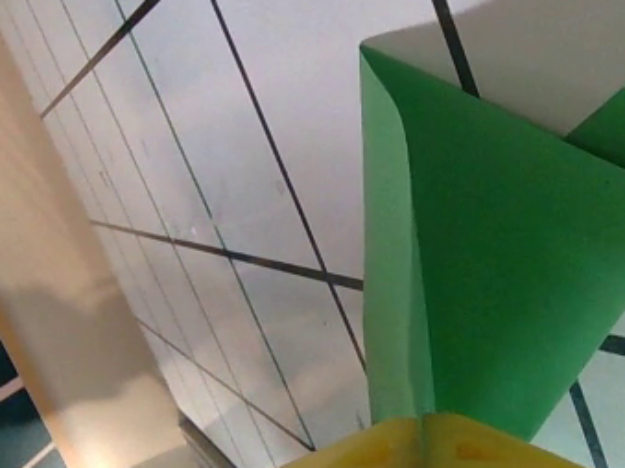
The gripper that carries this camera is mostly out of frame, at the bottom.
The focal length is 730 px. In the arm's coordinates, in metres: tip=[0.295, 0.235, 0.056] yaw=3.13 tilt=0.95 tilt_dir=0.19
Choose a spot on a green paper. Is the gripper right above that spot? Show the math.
Green paper: pixel (513, 238)
Where the gripper would land: (610, 327)
Gap right in the image ≈ -0.015 m
Gap up in the image ≈ 0.011 m
Image right, in the arm's axes = (cos(yaw), sin(yaw)) = (cos(3.13), sin(3.13)) = (-1.000, 0.012)
Image up, in the arm's axes = (-sin(yaw), cos(yaw)) = (-0.012, -1.000)
Move = gap right · image right + gap up · image up = -0.015 · (-1.000, 0.012) + 0.011 · (-0.012, -1.000) = (0.015, -0.011) m
Target = tip + move = (0.295, 0.235) + (0.015, -0.011) = (0.310, 0.224) m
Distance to move = √(0.015² + (-0.011)²) = 0.019 m
Lined up (within 0.02 m)? 0.019 < 0.02, so yes
